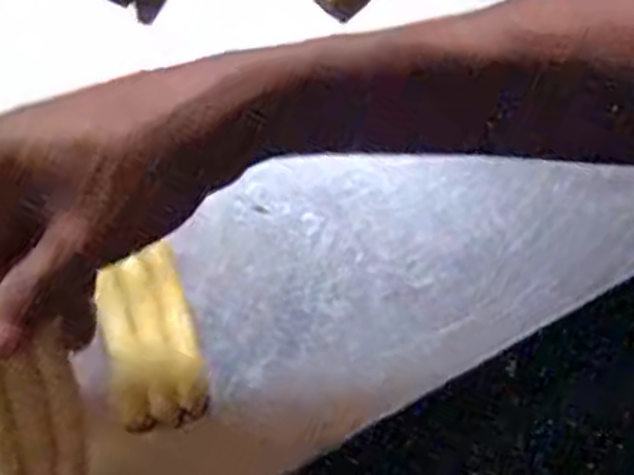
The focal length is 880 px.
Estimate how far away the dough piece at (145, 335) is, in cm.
44.1
